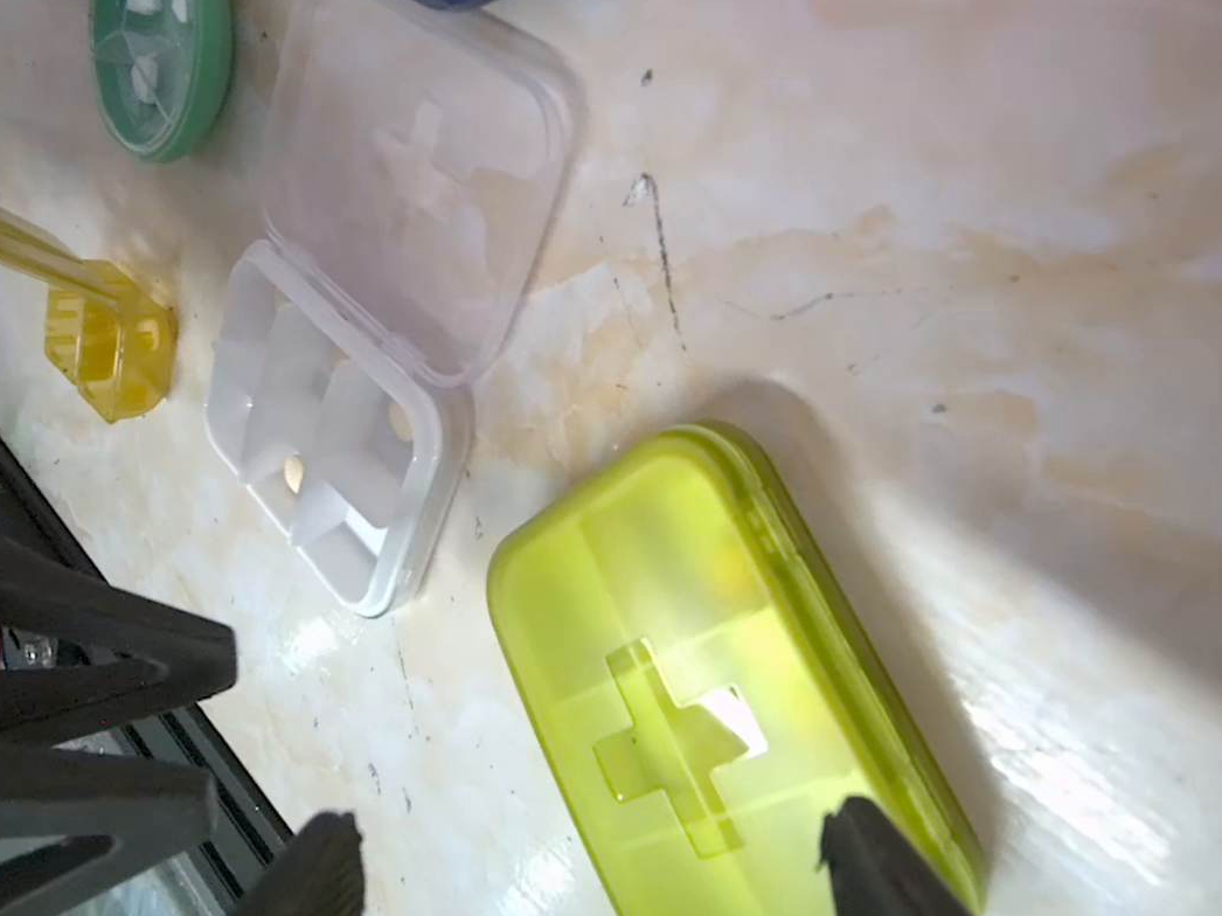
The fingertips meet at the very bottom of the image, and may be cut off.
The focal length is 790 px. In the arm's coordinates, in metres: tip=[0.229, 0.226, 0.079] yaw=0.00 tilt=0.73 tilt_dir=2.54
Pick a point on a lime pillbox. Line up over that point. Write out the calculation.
Lime pillbox: at (713, 703)
Going straight down, the gripper lands at: (783, 704)
Gap right in the picture ≈ -0.014 m
Gap up in the picture ≈ -0.004 m
Picture right, in the arm's axes = (cos(yaw), sin(yaw)) = (cos(0.00), sin(0.00)) = (1.000, 0.000)
Picture up, in the arm's axes = (-sin(yaw), cos(yaw)) = (0.000, 1.000)
Move = gap right · picture right + gap up · picture up = -0.014 · (1.000, 0.000) + (-0.004) · (0.000, 1.000) = (-0.014, -0.004) m
Goal = tip + move = (0.229, 0.226) + (-0.014, -0.004) = (0.215, 0.222) m
Length of the move = √((-0.014)² + (-0.004)²) = 0.015 m
Lined up already (within 0.02 m)? 0.015 < 0.02, so yes
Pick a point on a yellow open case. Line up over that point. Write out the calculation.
Yellow open case: at (106, 339)
Going straight down, the gripper lands at: (783, 704)
Gap right in the picture ≈ -0.265 m
Gap up in the picture ≈ 0.060 m
Picture right, in the arm's axes = (cos(yaw), sin(yaw)) = (cos(0.00), sin(0.00)) = (1.000, 0.000)
Picture up, in the arm's axes = (-sin(yaw), cos(yaw)) = (0.000, 1.000)
Move = gap right · picture right + gap up · picture up = -0.265 · (1.000, 0.000) + 0.060 · (0.000, 1.000) = (-0.265, 0.060) m
Goal = tip + move = (0.229, 0.226) + (-0.265, 0.060) = (-0.036, 0.286) m
Length of the move = √((-0.265)² + 0.060²) = 0.272 m
Lined up already (within 0.02 m)? 0.272 ≥ 0.02, so no
